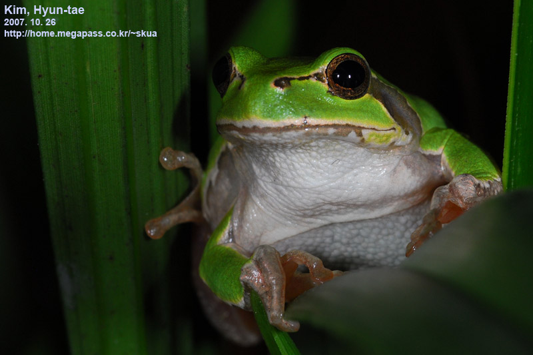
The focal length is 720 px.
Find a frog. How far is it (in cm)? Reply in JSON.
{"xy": [318, 177], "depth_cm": 4.6}
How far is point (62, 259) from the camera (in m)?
0.045
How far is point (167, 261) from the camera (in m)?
0.048
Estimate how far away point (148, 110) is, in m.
0.043
